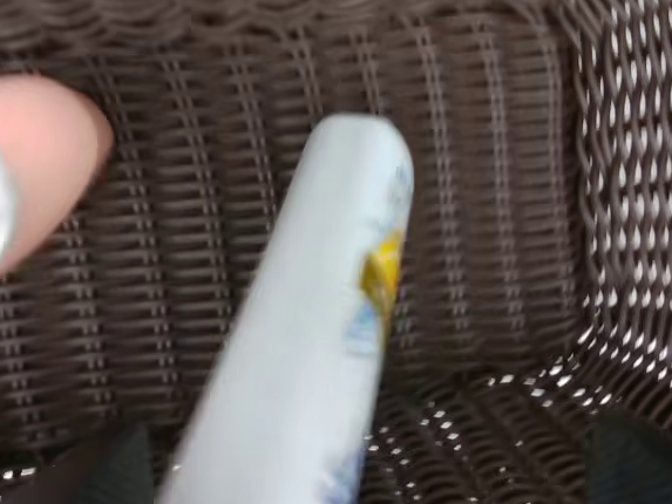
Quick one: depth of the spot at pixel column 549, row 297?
250 mm.

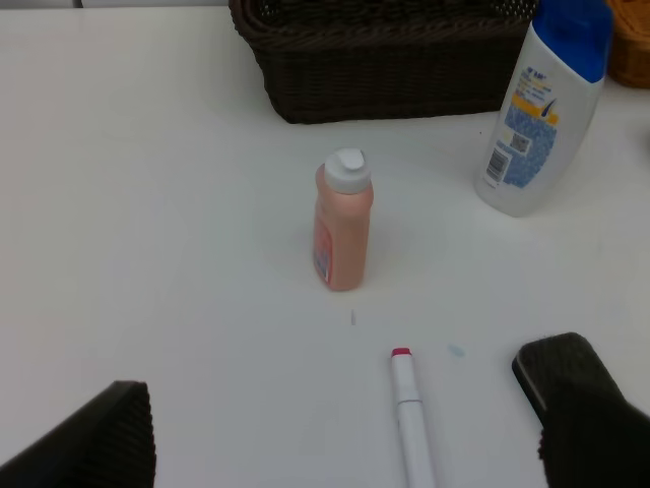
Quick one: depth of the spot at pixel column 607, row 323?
438 mm.

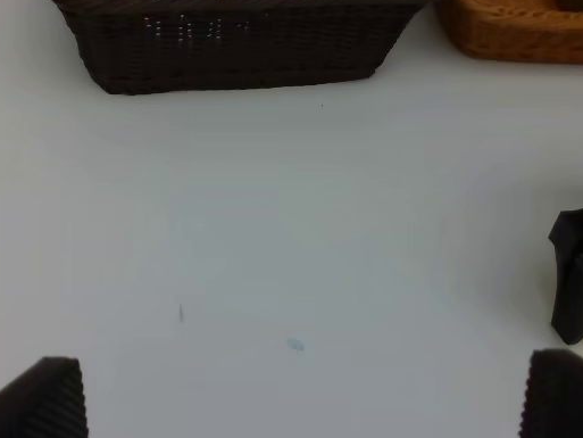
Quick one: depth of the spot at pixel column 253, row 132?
534 mm.

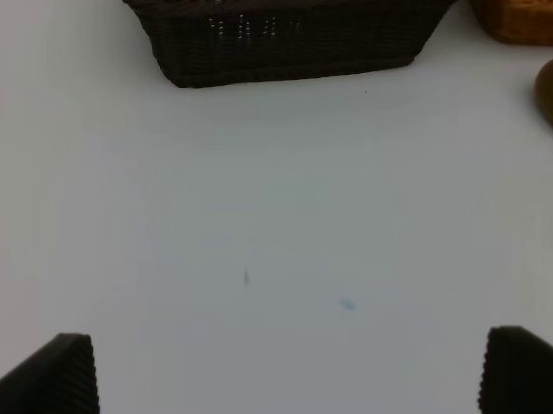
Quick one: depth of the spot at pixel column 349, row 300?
423 mm.

